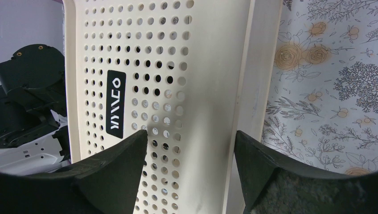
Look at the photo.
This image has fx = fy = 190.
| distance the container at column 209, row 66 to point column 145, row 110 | 6.3 cm |
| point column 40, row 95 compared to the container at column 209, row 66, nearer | the container at column 209, row 66 |
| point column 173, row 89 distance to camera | 13.9 cm |
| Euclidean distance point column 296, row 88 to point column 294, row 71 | 2.8 cm |
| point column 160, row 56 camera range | 14.0 cm |
